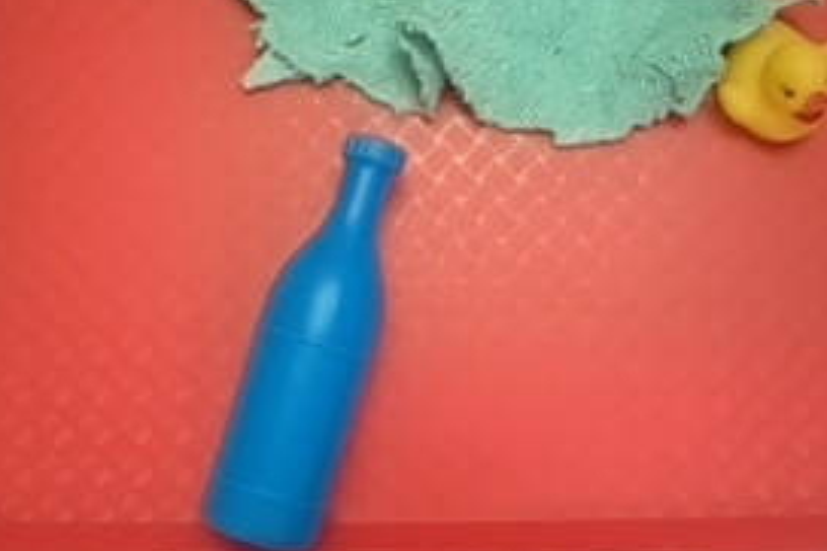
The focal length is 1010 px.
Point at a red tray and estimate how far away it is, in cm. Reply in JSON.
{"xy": [430, 543], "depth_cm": 26.8}
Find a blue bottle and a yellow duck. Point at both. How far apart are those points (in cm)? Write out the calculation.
Blue bottle: at (308, 363), depth ≈ 25.4 cm
Yellow duck: at (782, 77), depth ≈ 26.4 cm
Difference across the image ≈ 14.5 cm
Depth difference = 26.4 - 25.4 = 1.0 cm
Straight-line distance = sqrt(difference across the image^2 + depth difference^2) = sqrt(14.5^2 + 1.0^2) = 14.5 cm
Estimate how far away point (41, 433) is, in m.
0.277
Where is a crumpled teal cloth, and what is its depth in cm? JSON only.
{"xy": [512, 22], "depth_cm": 28.0}
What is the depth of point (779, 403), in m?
0.285
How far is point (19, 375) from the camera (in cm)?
27.8
